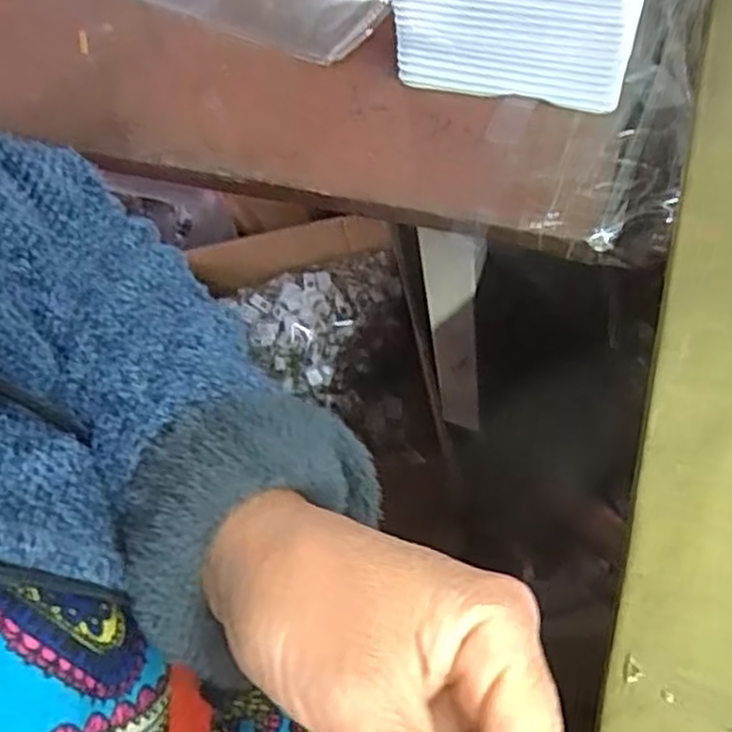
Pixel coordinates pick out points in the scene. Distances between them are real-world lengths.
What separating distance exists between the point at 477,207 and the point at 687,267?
12.2 centimetres

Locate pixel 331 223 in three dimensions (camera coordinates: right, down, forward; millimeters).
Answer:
(-38, -174, 957)

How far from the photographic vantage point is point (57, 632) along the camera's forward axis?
0.791 feet

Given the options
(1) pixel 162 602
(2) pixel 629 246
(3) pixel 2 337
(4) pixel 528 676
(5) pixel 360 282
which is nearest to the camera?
(4) pixel 528 676

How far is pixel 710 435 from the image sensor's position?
0.28 m

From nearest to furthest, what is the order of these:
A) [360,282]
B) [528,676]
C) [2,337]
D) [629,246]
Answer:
1. [528,676]
2. [2,337]
3. [629,246]
4. [360,282]

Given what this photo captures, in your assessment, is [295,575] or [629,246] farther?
[629,246]

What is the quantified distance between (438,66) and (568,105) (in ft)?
0.25

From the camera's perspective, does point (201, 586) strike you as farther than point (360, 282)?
No

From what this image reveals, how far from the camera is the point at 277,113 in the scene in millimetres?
464

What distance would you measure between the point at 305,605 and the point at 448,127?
30.4 centimetres

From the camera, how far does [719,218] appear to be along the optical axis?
329 millimetres

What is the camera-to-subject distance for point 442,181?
0.42 meters

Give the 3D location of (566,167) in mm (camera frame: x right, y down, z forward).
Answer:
(108, -105, 403)

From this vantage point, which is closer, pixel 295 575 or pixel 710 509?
pixel 295 575

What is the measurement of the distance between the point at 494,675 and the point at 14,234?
220 mm

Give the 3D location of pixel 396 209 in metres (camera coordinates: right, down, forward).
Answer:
(0.018, -0.084, 0.419)

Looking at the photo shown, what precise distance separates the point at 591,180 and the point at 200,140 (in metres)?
0.23

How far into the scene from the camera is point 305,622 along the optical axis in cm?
20.3

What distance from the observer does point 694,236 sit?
12.84 inches

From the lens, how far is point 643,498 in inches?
10.81

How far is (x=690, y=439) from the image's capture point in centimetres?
28.1

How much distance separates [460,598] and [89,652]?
0.12 meters
